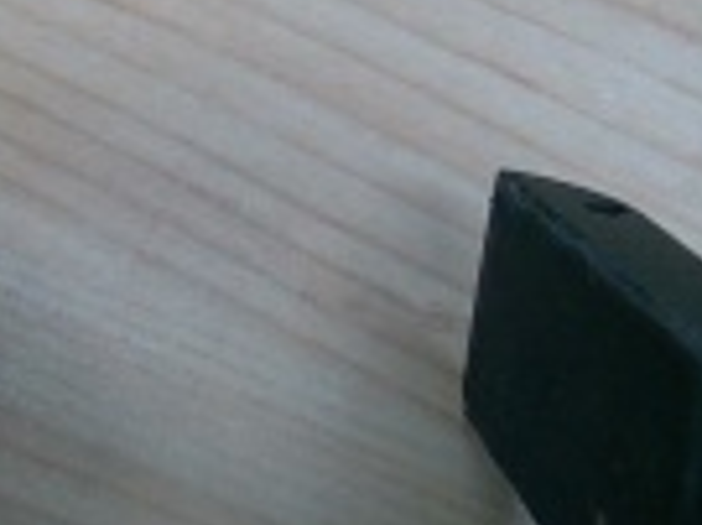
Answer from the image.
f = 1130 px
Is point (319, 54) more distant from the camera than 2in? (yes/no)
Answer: Yes.
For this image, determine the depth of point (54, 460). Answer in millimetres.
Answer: Roughly 104mm.
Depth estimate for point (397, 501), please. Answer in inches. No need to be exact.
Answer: About 4in.
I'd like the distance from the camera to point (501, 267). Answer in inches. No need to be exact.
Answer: Somewhere near 4in.
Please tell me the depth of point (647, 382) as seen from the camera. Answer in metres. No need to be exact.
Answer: The depth is 0.08m.
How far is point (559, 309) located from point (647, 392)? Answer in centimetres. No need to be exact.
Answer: 1cm
